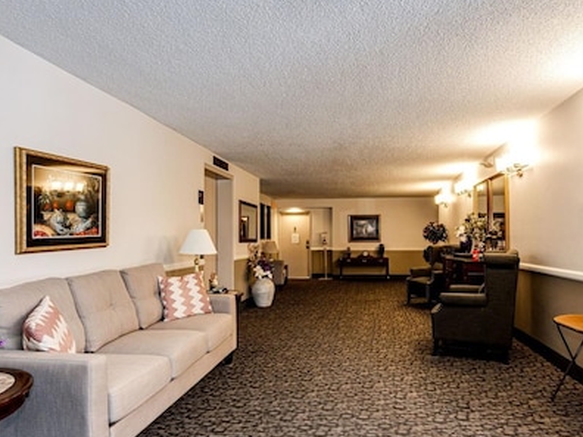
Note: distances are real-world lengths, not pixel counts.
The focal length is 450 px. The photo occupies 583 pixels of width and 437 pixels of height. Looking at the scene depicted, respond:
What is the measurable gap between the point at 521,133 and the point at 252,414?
14.6 ft

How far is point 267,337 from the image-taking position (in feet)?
17.8

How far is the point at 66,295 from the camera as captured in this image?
9.60ft

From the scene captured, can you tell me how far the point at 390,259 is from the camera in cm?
1289

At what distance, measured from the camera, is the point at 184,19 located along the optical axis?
8.47 feet

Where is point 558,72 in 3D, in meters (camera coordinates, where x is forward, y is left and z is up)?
(3.49, -2.03, 1.10)

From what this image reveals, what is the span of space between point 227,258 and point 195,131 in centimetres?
266

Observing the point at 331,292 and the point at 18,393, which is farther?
the point at 331,292

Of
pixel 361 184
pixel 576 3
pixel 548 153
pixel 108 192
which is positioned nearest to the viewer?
pixel 576 3

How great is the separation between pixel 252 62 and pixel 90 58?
1.11 metres

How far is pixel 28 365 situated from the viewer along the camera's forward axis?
2.12 metres

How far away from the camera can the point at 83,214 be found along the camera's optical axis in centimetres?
346

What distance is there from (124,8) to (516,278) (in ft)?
13.1

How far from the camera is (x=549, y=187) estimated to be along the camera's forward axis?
14.9ft

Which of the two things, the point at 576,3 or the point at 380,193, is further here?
the point at 380,193

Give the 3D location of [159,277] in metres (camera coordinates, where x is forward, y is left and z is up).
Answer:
(4.12, 1.23, -0.55)

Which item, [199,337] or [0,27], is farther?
[199,337]

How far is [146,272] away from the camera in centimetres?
396

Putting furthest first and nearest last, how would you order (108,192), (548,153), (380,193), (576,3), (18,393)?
(380,193) > (548,153) > (108,192) > (576,3) > (18,393)

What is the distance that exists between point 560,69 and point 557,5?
1.10 m

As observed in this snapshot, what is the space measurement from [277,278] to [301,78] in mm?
6971

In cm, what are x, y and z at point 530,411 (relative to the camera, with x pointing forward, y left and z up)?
(309, -166, -134)

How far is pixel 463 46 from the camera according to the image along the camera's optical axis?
3000 millimetres
